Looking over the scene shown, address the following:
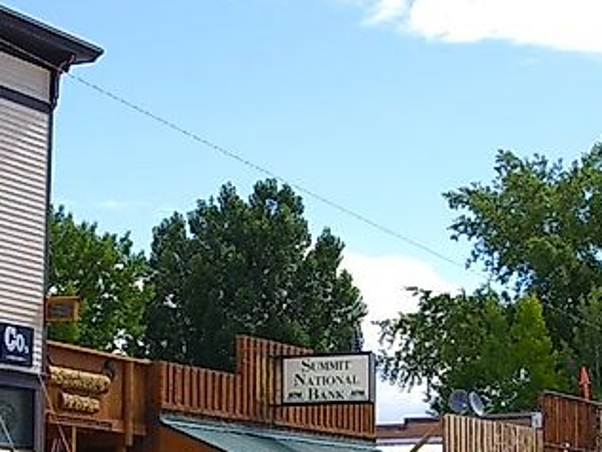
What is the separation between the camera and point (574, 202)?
7402 cm

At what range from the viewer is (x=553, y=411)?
45323 millimetres

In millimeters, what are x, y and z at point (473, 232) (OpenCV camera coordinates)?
(7474, 303, 77355)

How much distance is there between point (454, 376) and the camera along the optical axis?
232 feet

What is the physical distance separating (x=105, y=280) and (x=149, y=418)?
124 feet

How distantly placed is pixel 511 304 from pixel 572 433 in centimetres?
2743

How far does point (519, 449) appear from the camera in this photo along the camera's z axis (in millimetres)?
42020

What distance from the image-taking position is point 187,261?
65.7 m

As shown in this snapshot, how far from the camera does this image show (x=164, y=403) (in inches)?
1125

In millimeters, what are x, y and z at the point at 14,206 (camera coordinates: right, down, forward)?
(-4291, -301, 26245)

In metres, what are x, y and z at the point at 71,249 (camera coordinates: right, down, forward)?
(-8.48, 0.87, 64.83)

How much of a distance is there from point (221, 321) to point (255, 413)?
3333cm

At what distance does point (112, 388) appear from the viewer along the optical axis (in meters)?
28.1

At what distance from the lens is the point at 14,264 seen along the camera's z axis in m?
26.1

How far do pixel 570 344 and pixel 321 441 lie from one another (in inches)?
1516

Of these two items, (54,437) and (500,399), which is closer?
(54,437)

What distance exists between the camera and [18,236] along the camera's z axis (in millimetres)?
26233

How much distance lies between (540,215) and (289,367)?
4378cm

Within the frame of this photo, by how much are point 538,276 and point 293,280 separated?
13041 mm
